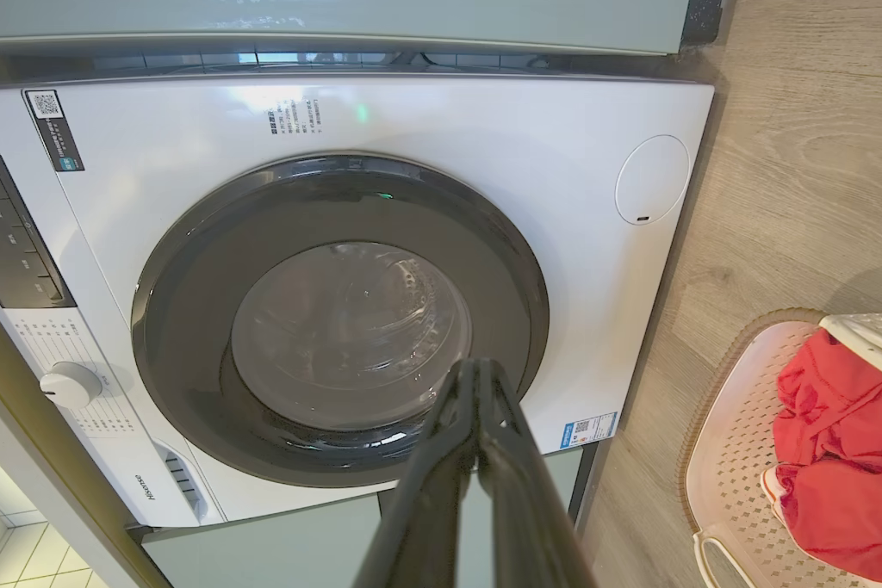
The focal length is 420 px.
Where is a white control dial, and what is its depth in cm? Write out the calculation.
Position in the image: (71, 383)
Opposite edges: (52, 367), (89, 403)
Apparent size = √((89 - 52)² + (403 - 367)²) = 52 px
Physical size ≈ 5.6 cm
Depth = focal length · physical size / apparent size = 420 · 5.6 / 52 = 45.2 cm
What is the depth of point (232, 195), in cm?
38.6
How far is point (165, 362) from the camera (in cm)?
46.5
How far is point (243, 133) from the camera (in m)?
0.391
